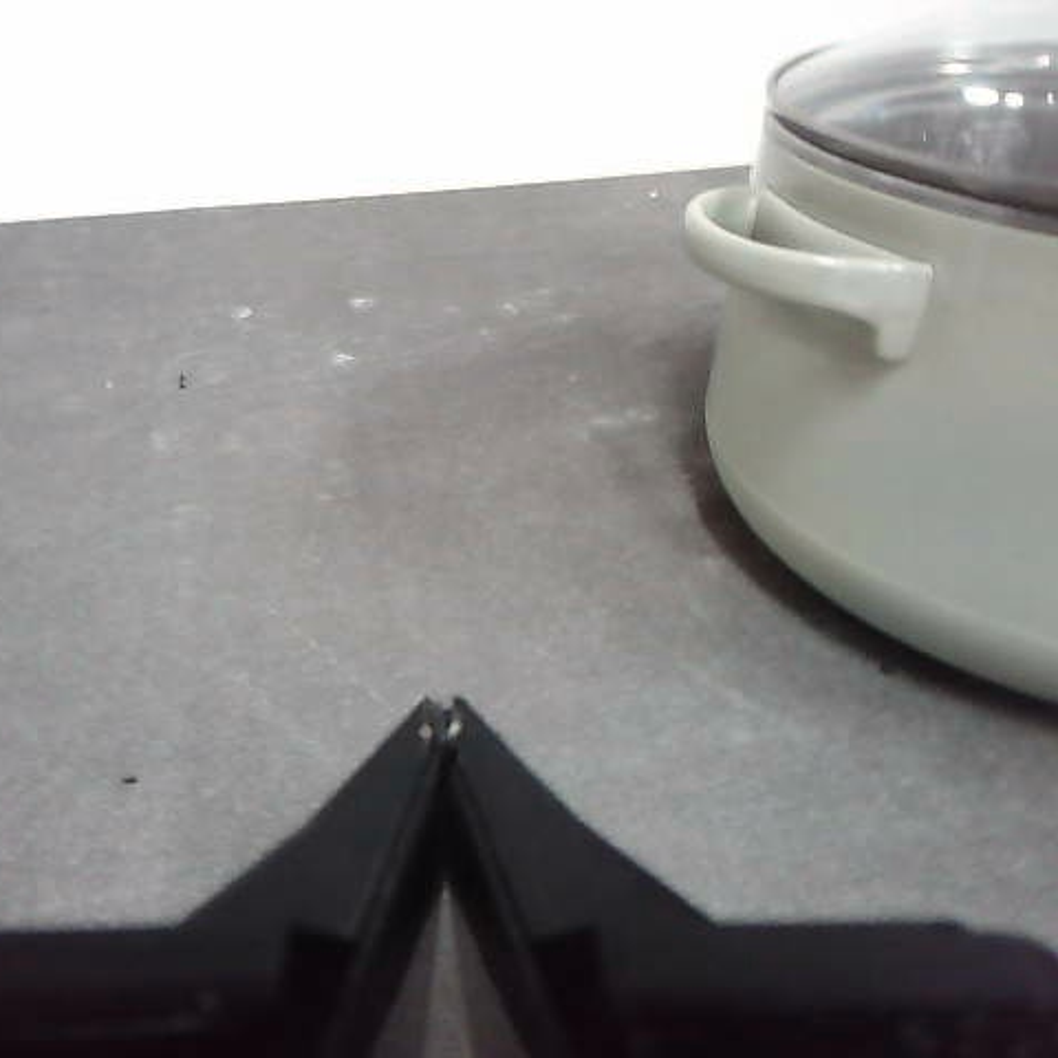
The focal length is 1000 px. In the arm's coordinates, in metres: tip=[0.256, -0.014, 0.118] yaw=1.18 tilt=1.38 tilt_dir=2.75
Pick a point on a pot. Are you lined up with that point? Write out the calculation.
Pot: pixel (920, 488)
Going straight down, the gripper lands: below the image
Gap right in the image: about 0.121 m
Gap up in the image: about 0.123 m
Image right, in the arm's axes = (cos(yaw), sin(yaw)) = (cos(1.18), sin(1.18)) = (0.381, 0.925)
Image up, in the arm's axes = (-sin(yaw), cos(yaw)) = (-0.925, 0.381)
Move = gap right * image right + gap up * image up = 0.121 * (0.381, 0.925) + 0.123 * (-0.925, 0.381) = (-0.068, 0.159) m
Goal = tip + move = (0.256, -0.014) + (-0.068, 0.159) = (0.188, 0.145) m
Length of the move = sqrt((-0.068)^2 + 0.159^2) = 0.173 m
Lined up (within 0.02 m)? 0.173 >= 0.02, so no
